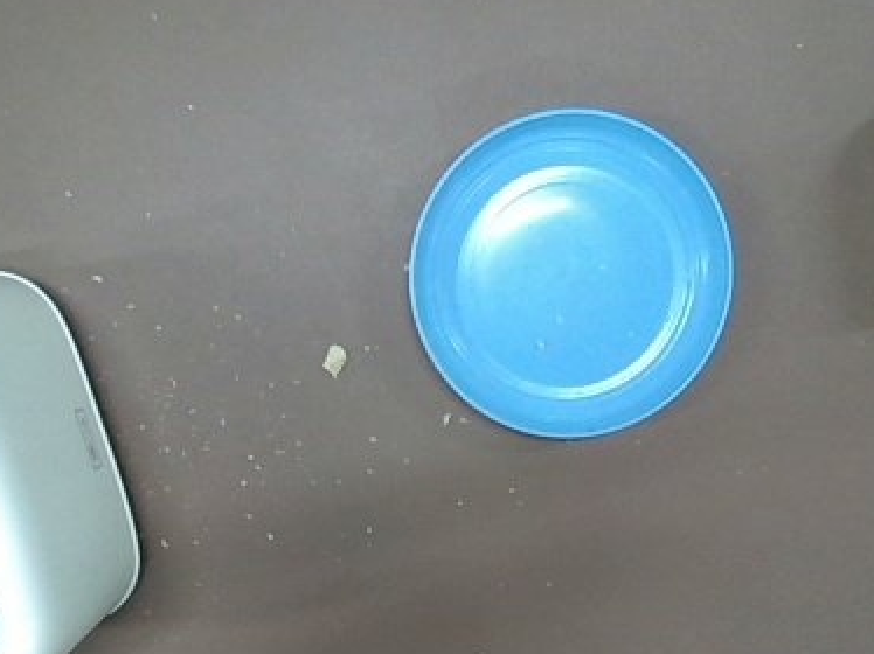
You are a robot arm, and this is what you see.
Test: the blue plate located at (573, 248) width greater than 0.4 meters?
No
